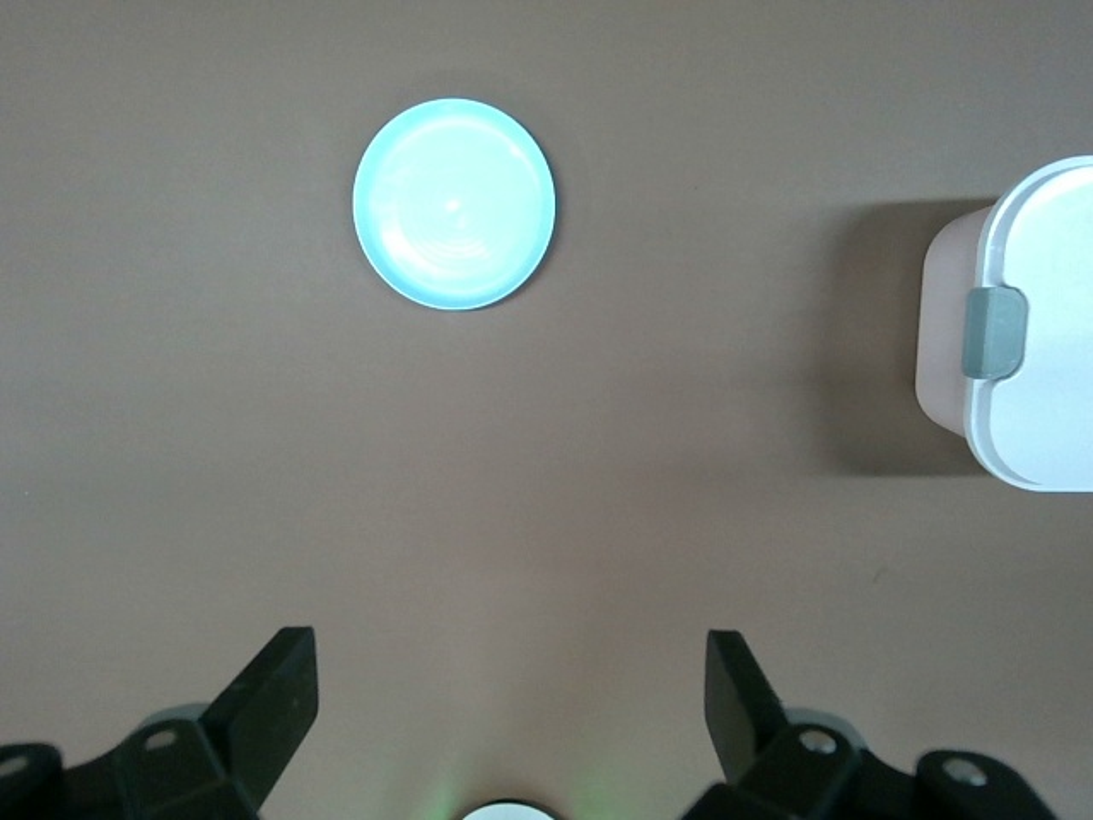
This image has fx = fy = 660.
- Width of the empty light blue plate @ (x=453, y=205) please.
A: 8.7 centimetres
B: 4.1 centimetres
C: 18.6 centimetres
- C
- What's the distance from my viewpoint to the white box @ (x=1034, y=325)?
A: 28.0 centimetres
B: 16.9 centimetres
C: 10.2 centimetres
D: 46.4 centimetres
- D
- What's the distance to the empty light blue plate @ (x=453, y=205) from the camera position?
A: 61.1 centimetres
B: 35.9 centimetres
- A
